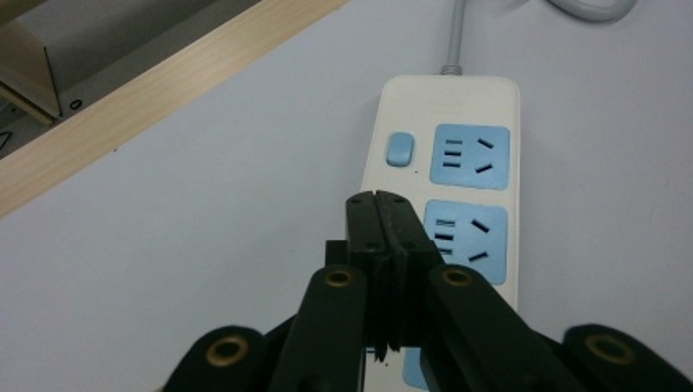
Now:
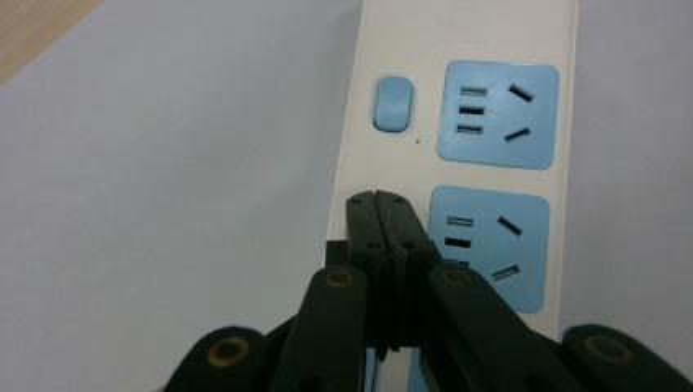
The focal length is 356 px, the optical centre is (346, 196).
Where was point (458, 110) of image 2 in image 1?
[444, 153]
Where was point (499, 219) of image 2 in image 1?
[472, 221]
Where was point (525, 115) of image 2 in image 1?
[489, 156]
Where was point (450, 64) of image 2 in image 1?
[438, 126]
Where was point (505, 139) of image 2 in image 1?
[476, 171]
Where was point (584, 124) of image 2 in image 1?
[540, 174]
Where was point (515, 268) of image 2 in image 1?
[485, 254]
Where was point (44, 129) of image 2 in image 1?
[144, 172]
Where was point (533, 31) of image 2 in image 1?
[492, 107]
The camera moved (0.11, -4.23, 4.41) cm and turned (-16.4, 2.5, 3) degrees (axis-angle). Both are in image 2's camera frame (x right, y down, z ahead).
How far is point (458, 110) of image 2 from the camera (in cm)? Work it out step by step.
Same point in image 1: (444, 153)
Lens distortion: small
Without the rotation = (444, 153) rotated by (16.4, -2.5, -3) degrees = (429, 39)
Shift in y = 39 - 110 = -71 px
Pixels from centre = 39 - 196 = -157 px
Depth = (focal length · move down - pixels from centre · move ahead) / shift = (356 · (-4.23) - (-157) · 4.41) / (-71) = (-1505.88 - (-692.37)) / (-71) = -813.51 / (-71) = 11.5 cm
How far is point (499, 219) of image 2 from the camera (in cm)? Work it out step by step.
Same point in image 1: (472, 221)
Lens distortion: small
Without the rotation = (472, 221) rotated by (16.4, -2.5, -3) degrees = (456, 112)
Shift in y = 112 - 219 = -107 px
Pixels from centre = 112 - 196 = -84 px
Depth = (focal length · move down - pixels from centre · move ahead) / shift = (356 · (-4.23) - (-84) · 4.41) / (-107) = (-1505.88 - (-370.44)) / (-107) = -1135.44 / (-107) = 10.6 cm
